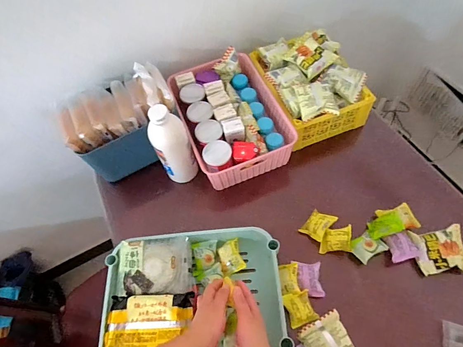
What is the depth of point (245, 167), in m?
0.746
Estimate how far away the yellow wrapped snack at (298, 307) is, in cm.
60.8
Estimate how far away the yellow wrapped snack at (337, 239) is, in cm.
66.0
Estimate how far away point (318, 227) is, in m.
0.676
